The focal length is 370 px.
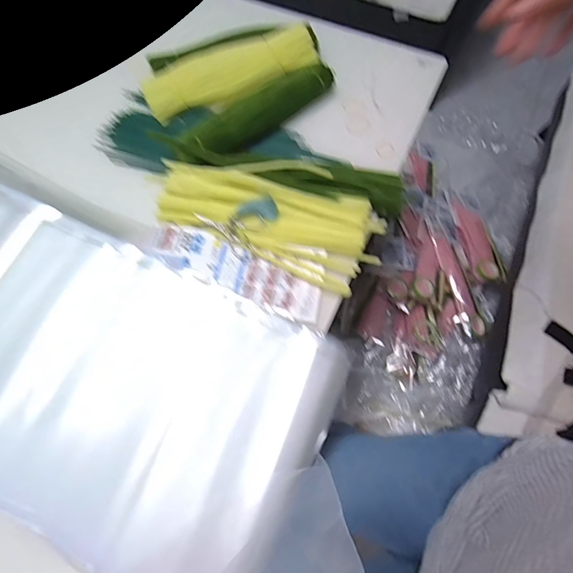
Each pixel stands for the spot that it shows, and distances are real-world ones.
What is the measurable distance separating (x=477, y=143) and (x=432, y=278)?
2.037 ft

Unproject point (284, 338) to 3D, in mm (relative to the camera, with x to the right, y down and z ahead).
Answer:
(-2, 65, 470)

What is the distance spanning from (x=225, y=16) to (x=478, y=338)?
0.981 meters

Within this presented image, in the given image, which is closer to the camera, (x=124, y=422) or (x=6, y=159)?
(x=124, y=422)

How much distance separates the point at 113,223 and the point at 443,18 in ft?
3.732

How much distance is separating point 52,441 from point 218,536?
212 mm

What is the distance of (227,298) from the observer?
49.2 cm

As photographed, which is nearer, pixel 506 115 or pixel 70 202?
pixel 70 202

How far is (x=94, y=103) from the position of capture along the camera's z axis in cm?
67.3

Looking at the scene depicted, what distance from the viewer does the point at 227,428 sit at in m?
0.446

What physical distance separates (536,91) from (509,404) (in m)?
1.362

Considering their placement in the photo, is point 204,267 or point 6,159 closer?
point 204,267

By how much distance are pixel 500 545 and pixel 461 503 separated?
0.389ft

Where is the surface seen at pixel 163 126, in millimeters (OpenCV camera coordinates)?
(-214, -279, 652)

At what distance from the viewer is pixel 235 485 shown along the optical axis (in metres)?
0.423

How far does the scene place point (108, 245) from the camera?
1.673ft

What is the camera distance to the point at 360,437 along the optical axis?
0.547 m

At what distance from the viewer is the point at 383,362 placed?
1.015 m

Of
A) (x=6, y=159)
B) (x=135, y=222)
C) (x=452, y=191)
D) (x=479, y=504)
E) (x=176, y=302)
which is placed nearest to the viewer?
(x=479, y=504)

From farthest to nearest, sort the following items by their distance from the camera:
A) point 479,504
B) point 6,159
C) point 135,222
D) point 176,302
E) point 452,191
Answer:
1. point 452,191
2. point 6,159
3. point 135,222
4. point 176,302
5. point 479,504

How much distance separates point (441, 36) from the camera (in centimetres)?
114.0

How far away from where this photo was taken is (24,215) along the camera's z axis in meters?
0.543

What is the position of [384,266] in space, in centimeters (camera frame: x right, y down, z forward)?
(28.6, -5.9, 109.1)
